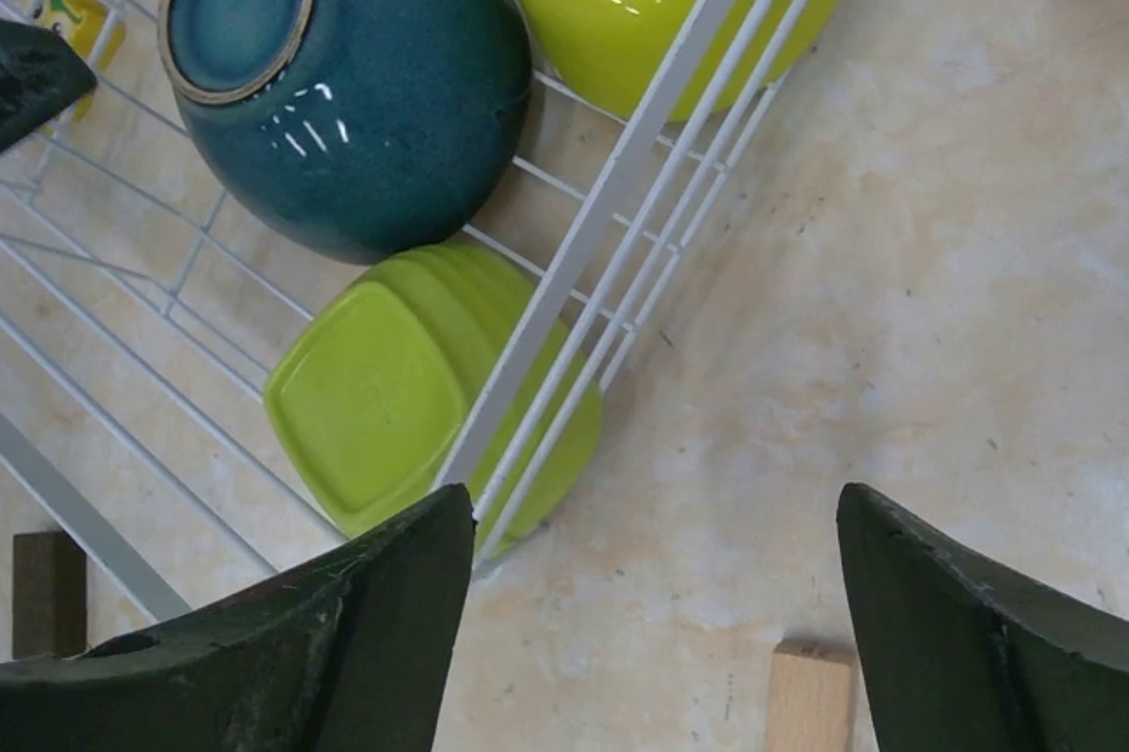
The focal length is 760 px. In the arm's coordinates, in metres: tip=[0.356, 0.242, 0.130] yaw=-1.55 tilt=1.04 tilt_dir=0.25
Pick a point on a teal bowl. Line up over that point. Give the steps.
Teal bowl: at (349, 75)
Where the gripper would land: (776, 496)
Error right in the picture ≈ -0.101 m
Error up in the picture ≈ 0.118 m
Picture right, in the arm's axes = (cos(yaw), sin(yaw)) = (cos(-1.55), sin(-1.55)) = (0.021, -1.000)
Picture up, in the arm's axes = (-sin(yaw), cos(yaw)) = (1.000, 0.021)
Move = error right × picture right + error up × picture up = -0.101 × (0.021, -1.000) + 0.118 × (1.000, 0.021) = (0.116, 0.103) m
Target = tip + move = (0.356, 0.242) + (0.116, 0.103) = (0.472, 0.345) m
Length of the move = √(0.116² + 0.103²) = 0.155 m
Lined up to begin with (within 0.02 m)? 0.155 ≥ 0.02, so no
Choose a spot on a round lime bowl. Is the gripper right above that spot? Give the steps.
Round lime bowl: at (605, 16)
Where the gripper would land: (776, 496)
Error right in the picture ≈ -0.027 m
Error up in the picture ≈ 0.128 m
Picture right, in the arm's axes = (cos(yaw), sin(yaw)) = (cos(-1.55), sin(-1.55)) = (0.021, -1.000)
Picture up, in the arm's axes = (-sin(yaw), cos(yaw)) = (1.000, 0.021)
Move = error right × picture right + error up × picture up = -0.027 × (0.021, -1.000) + 0.128 × (1.000, 0.021) = (0.127, 0.030) m
Target = tip + move = (0.356, 0.242) + (0.127, 0.030) = (0.483, 0.272) m
Length of the move = √(0.127² + 0.030²) = 0.130 m
Lined up (within 0.02 m)? 0.130 ≥ 0.02, so no
